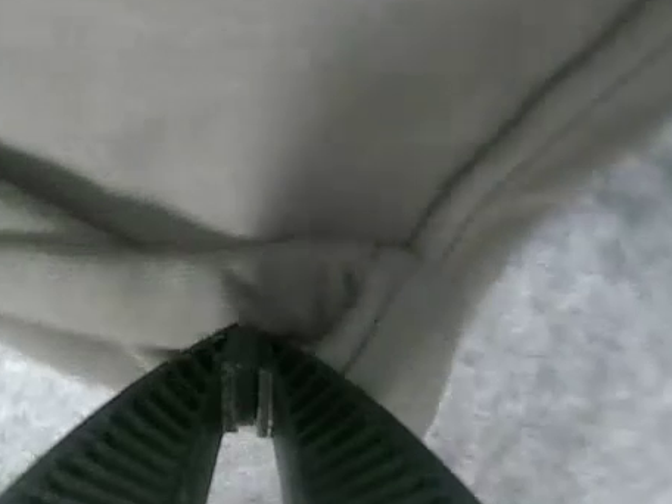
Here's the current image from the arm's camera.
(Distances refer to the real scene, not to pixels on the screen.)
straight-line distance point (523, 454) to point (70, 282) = 11 cm
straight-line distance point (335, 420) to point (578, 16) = 7 cm
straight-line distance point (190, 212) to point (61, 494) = 6 cm
